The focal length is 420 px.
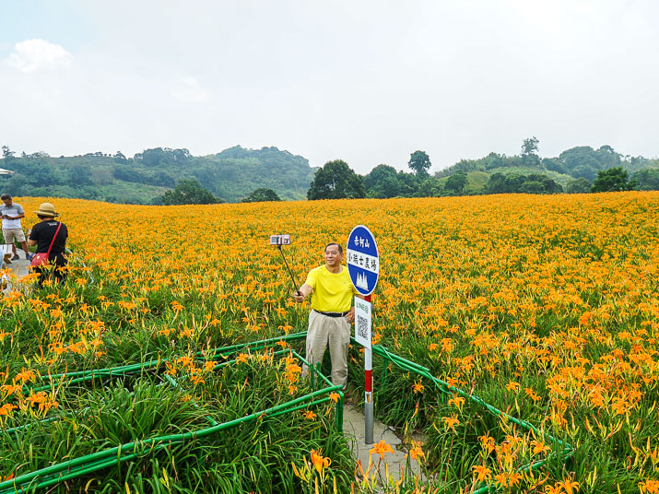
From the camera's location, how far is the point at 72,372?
12.4 feet

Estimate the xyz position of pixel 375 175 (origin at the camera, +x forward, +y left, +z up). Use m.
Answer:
(60.61, -7.17, 10.20)

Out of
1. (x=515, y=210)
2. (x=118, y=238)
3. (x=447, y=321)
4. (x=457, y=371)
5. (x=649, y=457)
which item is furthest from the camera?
(x=515, y=210)

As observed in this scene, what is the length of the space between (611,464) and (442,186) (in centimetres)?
5660

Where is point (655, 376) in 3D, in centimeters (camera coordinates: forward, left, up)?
(332, -286, -114)

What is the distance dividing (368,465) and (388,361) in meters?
1.25

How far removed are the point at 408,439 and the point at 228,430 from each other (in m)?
1.52

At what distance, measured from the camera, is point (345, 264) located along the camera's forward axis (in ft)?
16.4

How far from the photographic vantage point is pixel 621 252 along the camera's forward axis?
8.84 meters

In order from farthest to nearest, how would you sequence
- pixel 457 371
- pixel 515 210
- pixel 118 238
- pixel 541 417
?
pixel 515 210, pixel 118 238, pixel 457 371, pixel 541 417

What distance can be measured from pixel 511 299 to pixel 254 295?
12.2 ft

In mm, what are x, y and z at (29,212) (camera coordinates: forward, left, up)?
(24370, 15051, 1757)

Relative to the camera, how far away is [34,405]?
3.41 m

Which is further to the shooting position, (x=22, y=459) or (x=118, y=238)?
(x=118, y=238)

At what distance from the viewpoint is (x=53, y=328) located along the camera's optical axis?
456 cm

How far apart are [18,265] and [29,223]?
9064mm

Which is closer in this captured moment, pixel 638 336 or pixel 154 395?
pixel 154 395

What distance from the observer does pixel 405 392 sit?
4143 millimetres

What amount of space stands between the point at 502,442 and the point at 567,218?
12478 mm

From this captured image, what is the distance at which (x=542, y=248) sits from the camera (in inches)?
385

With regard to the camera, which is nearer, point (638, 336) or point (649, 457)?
point (649, 457)

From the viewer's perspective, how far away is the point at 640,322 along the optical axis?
480 centimetres

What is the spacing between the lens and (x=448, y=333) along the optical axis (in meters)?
4.88
